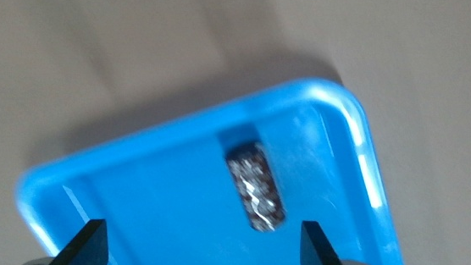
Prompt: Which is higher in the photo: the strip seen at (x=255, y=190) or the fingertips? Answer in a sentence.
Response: The strip seen at (x=255, y=190) is higher in the photo.

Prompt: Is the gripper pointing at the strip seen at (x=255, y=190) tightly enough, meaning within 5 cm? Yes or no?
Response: Yes

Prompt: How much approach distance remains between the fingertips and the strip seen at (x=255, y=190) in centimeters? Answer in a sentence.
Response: To be level with the strip seen at (x=255, y=190), the gripper must still advance 6.2 cm.

